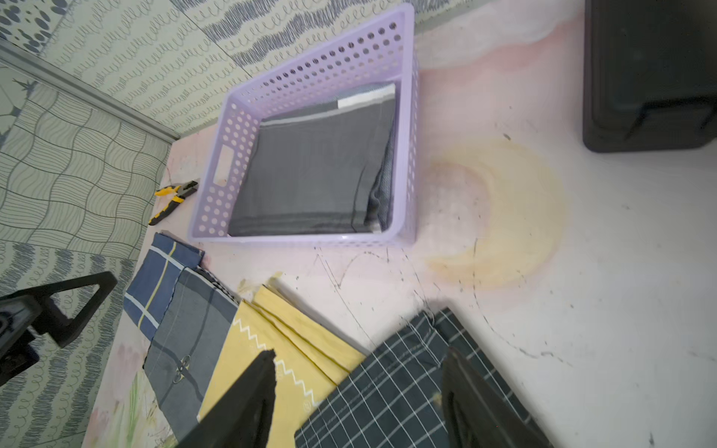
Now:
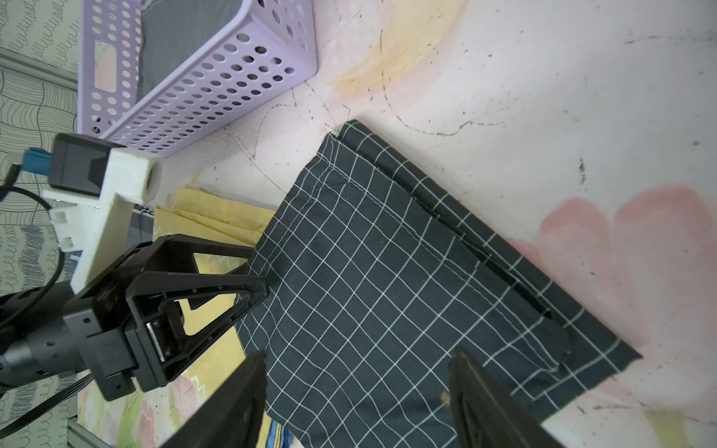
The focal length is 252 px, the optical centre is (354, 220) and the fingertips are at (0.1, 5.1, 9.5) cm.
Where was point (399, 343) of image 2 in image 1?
out of view
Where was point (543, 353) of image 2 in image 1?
out of view
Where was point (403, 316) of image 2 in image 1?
out of view
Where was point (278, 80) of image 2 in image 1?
[380, 245]
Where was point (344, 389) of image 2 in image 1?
out of view
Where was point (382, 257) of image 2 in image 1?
out of view
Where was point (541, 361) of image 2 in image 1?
out of view
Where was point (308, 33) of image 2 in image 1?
[412, 215]
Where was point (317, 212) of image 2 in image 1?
[402, 377]
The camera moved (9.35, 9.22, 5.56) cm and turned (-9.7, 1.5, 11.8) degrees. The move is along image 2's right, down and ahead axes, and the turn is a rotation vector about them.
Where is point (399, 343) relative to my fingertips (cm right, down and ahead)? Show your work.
Match in image 1: out of view, so can't triangulate
Depth by eye ~ 17.8 cm
Right of the camera ~ 3.1 cm
Down from the camera ~ 8.2 cm
From the fingertips = (right, down, depth) - fingertips = (3.1, 8.2, 17.8) - (0.1, 5.1, 9.5) = (3.0, 3.1, 8.3) cm
Would the fingertips close on that exact spot? no
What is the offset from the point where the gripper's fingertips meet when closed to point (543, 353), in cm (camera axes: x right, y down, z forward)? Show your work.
Match in image 1: out of view, so can't triangulate
Depth by eye ~ 12.9 cm
Right of the camera ~ 9.7 cm
Down from the camera ~ 6.4 cm
From the fingertips = (right, down, depth) - fingertips = (9.7, 6.4, 12.9) - (0.1, 5.1, 9.5) = (9.6, 1.3, 3.4) cm
Would the fingertips close on that exact spot? no
